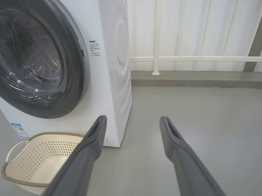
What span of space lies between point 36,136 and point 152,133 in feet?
1.792

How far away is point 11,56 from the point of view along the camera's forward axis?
51.4 centimetres

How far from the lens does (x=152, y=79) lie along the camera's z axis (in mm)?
1255

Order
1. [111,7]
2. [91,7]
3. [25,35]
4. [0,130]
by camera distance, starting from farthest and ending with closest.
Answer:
1. [0,130]
2. [25,35]
3. [111,7]
4. [91,7]

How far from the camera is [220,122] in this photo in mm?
780

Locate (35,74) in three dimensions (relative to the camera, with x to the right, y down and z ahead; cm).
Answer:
(-42.2, -10.5, 57.6)

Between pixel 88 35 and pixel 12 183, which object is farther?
pixel 12 183

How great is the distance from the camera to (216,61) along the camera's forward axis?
1254mm

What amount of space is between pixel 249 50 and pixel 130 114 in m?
1.130

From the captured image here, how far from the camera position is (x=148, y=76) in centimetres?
129.7

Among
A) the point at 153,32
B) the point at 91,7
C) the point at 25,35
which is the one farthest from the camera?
the point at 153,32

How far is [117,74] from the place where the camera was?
1.764 ft

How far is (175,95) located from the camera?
1.103 m

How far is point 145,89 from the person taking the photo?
1234mm

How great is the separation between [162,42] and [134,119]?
0.747 metres

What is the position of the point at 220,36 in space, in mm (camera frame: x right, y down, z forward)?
(728, -504, 1091)

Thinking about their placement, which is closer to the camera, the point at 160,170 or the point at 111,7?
the point at 111,7

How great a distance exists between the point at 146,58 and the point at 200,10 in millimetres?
542

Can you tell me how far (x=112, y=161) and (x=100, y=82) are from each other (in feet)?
1.174

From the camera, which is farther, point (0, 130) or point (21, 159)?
point (0, 130)

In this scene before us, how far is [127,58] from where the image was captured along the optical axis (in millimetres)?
691

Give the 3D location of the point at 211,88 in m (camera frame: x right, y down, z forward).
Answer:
(0.711, -0.083, 1.188)

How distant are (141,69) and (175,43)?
0.381 metres
